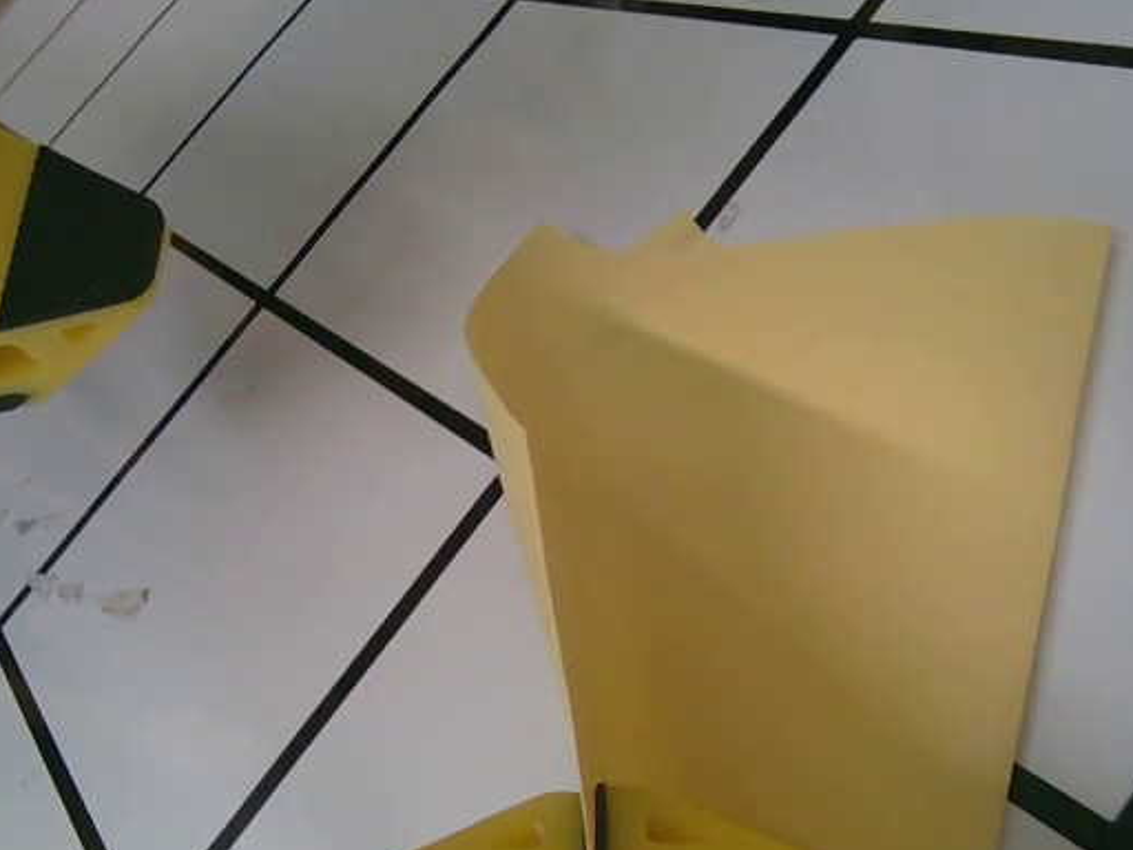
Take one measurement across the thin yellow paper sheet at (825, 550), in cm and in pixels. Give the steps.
Real size ≈ 8.0 cm
Edges: (508, 493), (1046, 591)
Size in the image = √((1046 - 508)² + (591 - 493)²) = 547 px
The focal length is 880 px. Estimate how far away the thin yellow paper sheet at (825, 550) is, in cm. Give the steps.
Depth = focal length × real size / size in the image = 880 × 8.0 / 547 = 12.9 cm
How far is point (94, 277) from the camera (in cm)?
12.5
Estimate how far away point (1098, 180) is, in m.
0.12
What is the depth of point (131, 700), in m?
0.17
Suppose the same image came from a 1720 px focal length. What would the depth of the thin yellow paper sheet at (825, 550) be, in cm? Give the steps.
Depth = focal length × real size / size in the image = 1720 × 8.0 / 547 = 25.2 cm
